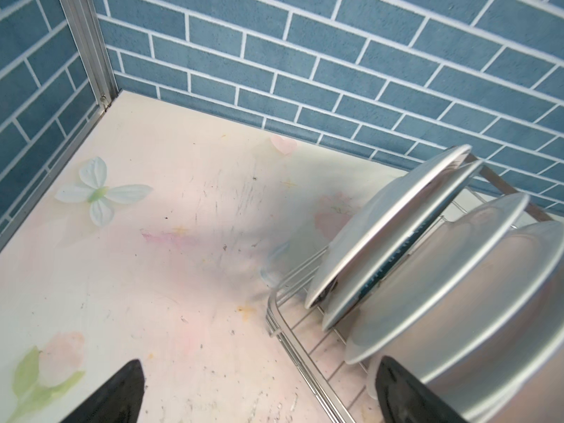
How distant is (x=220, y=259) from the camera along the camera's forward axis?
0.31 metres

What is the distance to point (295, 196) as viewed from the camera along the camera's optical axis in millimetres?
412

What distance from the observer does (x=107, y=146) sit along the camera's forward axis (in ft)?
1.19

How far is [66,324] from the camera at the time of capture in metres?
0.22

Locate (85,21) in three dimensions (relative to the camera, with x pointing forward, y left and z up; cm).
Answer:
(37.0, 31.1, 28.1)

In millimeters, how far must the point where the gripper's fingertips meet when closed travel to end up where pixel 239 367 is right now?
195

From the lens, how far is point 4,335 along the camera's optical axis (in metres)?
0.20

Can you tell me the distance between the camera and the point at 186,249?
306 millimetres

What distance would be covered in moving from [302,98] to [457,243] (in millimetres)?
371

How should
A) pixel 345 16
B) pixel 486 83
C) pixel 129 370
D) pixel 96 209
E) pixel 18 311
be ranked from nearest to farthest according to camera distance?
pixel 129 370 → pixel 18 311 → pixel 96 209 → pixel 345 16 → pixel 486 83

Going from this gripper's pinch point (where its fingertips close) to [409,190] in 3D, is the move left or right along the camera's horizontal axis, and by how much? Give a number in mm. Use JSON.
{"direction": "right", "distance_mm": 93}

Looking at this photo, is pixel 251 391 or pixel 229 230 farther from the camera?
pixel 229 230

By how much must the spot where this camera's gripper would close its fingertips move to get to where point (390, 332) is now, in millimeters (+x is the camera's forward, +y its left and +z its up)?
(79, -85, -21)

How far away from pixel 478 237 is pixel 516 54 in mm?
393

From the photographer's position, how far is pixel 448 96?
1.497 ft

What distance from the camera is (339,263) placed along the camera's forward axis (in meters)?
0.17

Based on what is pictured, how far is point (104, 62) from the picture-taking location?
0.42 metres

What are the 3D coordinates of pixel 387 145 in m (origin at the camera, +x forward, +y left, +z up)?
(0.536, -0.218, 0.127)

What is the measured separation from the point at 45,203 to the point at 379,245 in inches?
15.69

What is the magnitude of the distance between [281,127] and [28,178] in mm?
438

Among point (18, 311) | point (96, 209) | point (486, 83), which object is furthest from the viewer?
point (486, 83)

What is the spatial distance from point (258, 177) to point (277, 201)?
0.06 meters

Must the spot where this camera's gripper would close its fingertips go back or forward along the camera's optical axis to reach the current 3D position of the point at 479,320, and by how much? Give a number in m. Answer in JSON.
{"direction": "forward", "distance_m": 0.067}

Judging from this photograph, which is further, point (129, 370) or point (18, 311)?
point (18, 311)

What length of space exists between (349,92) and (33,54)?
1.602 feet

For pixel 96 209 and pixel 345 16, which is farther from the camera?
pixel 345 16

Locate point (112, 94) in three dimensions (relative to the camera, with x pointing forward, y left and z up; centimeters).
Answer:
(45.0, 33.1, 21.3)
